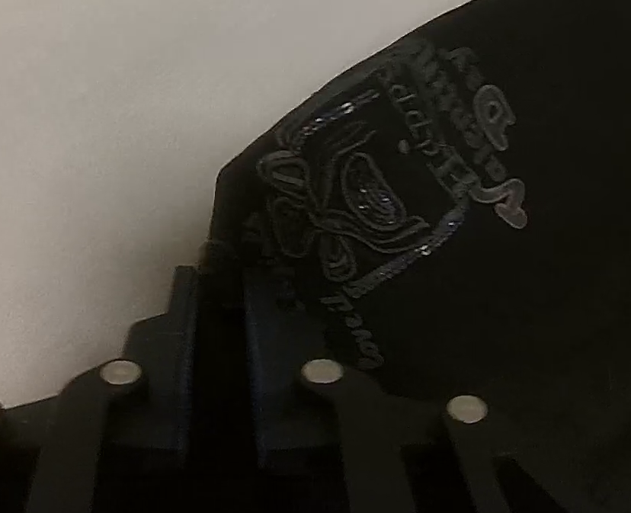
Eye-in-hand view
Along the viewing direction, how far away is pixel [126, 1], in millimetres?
127 millimetres
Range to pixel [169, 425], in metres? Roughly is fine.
0.07 metres
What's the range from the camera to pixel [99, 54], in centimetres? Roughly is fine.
12 centimetres
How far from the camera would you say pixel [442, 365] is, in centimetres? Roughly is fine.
14 centimetres
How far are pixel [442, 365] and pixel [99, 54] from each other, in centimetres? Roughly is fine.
14 centimetres
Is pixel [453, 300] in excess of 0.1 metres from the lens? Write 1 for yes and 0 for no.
1
